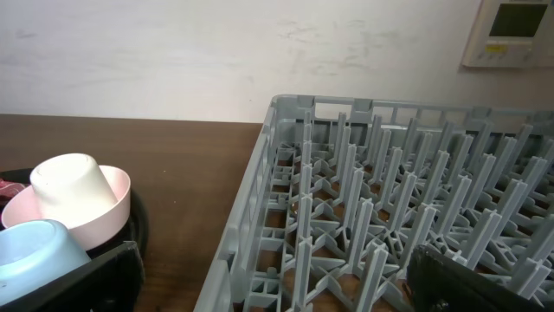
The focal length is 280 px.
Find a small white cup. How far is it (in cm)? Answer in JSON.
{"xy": [75, 198], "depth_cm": 29.6}
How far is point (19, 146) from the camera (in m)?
0.51
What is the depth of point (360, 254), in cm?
27.2
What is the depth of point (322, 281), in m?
0.26
